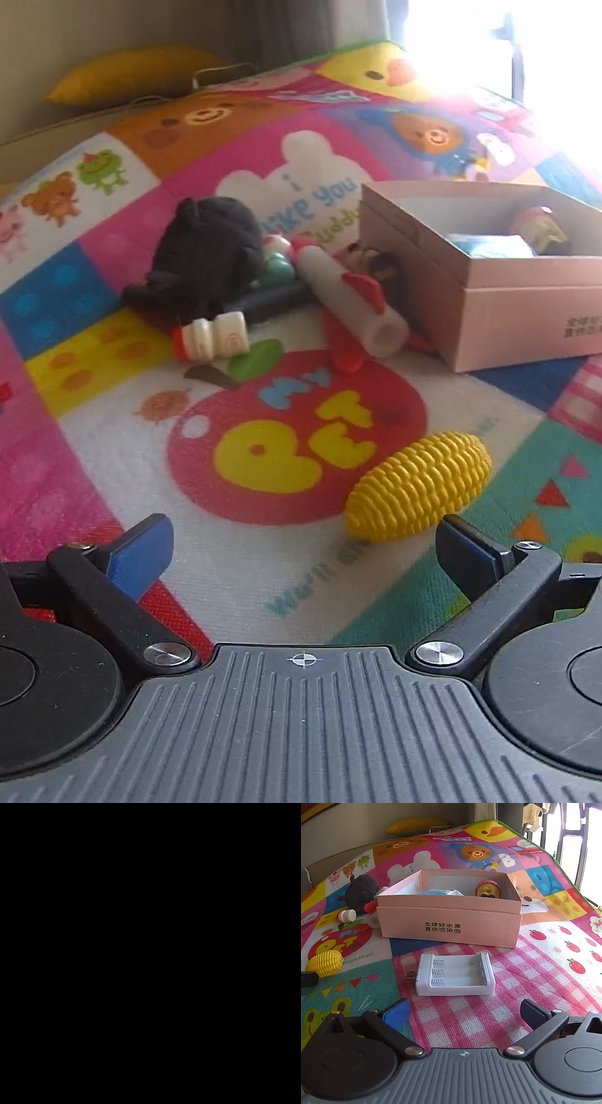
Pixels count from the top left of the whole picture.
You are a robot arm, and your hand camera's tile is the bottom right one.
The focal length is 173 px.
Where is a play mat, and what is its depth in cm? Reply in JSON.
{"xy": [555, 946], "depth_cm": 24.4}
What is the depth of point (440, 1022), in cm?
14.4
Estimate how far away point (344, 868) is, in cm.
41.4
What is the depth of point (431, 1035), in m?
0.133
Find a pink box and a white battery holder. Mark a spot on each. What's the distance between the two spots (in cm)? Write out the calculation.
Pink box: pixel (450, 926), depth ≈ 22.2 cm
White battery holder: pixel (455, 974), depth ≈ 17.7 cm
Difference in the image plane ≈ 6.0 cm
Depth difference = 22.2 − 17.7 = 4.5 cm
Distance = √(difference in the image plane² + depth difference²) = √(6.0² + 4.5²) = 7.5 cm
